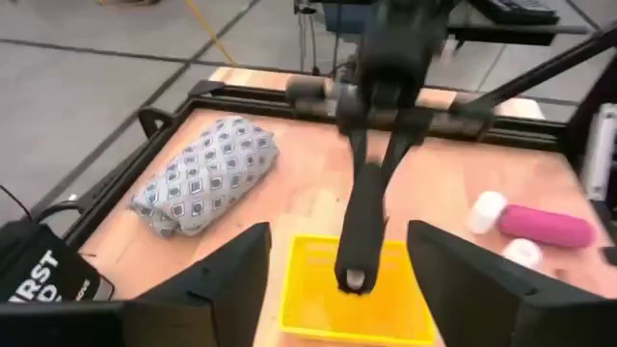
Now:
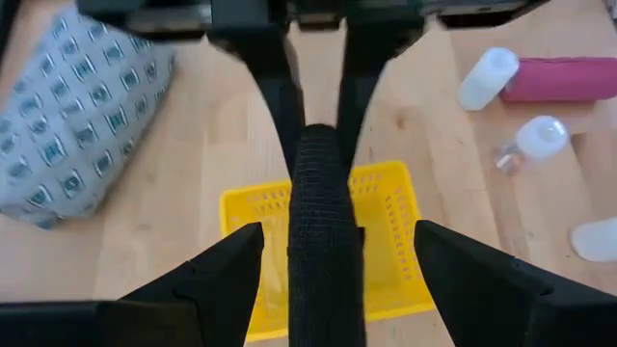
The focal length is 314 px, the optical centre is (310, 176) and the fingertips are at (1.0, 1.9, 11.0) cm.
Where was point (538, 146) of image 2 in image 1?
[520, 259]
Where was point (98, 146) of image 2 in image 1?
[220, 191]
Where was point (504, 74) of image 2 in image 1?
[496, 210]
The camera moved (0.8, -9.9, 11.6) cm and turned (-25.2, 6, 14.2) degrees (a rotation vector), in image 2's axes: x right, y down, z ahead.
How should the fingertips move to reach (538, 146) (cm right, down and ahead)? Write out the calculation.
In image 1: (520, 259)
Lens distortion: small
With the camera's turn undone = (520, 259) rotated by (25.2, -6, -14.2) degrees = (475, 71)
Disparity in y = 71 − 146 = -75 px
Pixels from centre = 71 − 176 = -105 px
Depth = (focal length × move down − pixels from centre × move ahead) / disparity = (314 × (-9.9) − (-105) × 11.6) / (-75) = (-3108.6 − (-1218)) / (-75) = -1890.6 / (-75) = 25.2 cm
Right of the camera ≈ 18.5 cm
Down from the camera ≈ -2.5 cm
From the fingertips = (right, down, depth) − fingertips = (18.5, -2.5, 25.2) − (1.0, 1.9, 11.0) = (17.5, -4.4, 14.2) cm
Between the fingers? no
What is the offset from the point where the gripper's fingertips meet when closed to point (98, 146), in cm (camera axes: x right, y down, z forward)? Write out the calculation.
In image 1: (220, 191)
Lens distortion: small
With the camera's turn undone = (220, 191) rotated by (25.2, -6, -14.2) degrees = (165, 75)
Disparity in y = 75 − 146 = -71 px
Pixels from centre = 75 − 176 = -101 px
Depth = (focal length × move down − pixels from centre × move ahead) / disparity = (314 × (-9.9) − (-101) × 11.6) / (-71) = (-3108.6 − (-1171.6)) / (-71) = -1937 / (-71) = 27.3 cm
Right of the camera ≈ -18.7 cm
Down from the camera ≈ -2.6 cm
From the fingertips = (right, down, depth) − fingertips = (-18.7, -2.6, 27.3) − (1.0, 1.9, 11.0) = (-19.7, -4.5, 16.3) cm
Between the fingers? no
